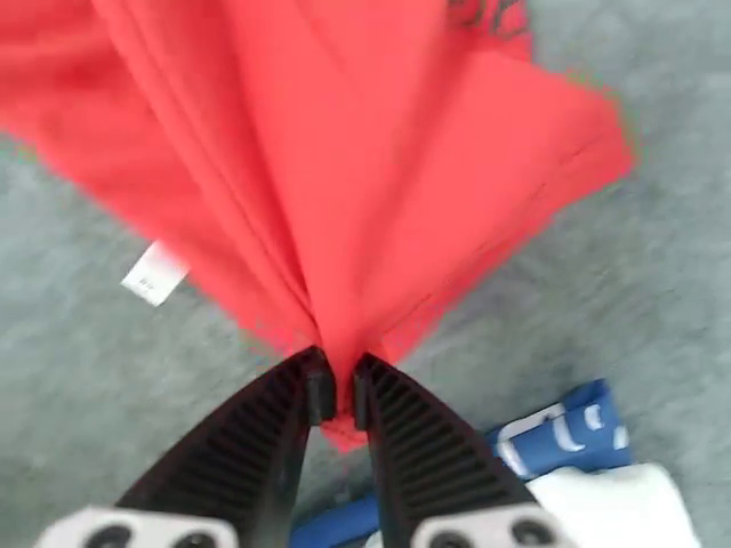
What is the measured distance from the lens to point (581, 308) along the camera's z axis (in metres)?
0.219

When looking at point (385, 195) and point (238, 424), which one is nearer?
point (238, 424)

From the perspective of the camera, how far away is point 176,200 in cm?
16.6

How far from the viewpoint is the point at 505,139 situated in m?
0.171

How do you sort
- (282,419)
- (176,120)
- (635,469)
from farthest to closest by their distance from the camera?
(635,469)
(176,120)
(282,419)

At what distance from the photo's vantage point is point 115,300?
0.613ft

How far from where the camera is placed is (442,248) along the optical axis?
0.578 ft

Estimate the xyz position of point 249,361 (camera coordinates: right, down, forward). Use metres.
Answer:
(-0.050, 0.034, 0.203)

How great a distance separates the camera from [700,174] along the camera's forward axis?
0.679ft

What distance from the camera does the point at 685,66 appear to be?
0.191m

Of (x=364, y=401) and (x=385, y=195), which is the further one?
(x=385, y=195)

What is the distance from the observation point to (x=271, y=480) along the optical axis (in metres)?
0.088

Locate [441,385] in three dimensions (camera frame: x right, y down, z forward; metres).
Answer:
(0.028, 0.048, 0.221)

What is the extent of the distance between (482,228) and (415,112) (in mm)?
45

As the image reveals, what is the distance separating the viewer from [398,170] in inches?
6.66

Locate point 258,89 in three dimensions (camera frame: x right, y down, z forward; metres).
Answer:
(-0.036, -0.056, 0.156)

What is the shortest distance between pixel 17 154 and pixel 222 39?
7.8 cm

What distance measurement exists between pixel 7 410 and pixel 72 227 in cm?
7.9

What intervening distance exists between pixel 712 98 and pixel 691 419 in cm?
15.0

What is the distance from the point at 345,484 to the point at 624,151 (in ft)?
0.596

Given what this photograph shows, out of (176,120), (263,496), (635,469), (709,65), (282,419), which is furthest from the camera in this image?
(635,469)

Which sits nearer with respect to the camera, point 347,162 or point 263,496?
point 263,496

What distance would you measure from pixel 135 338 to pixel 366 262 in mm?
94
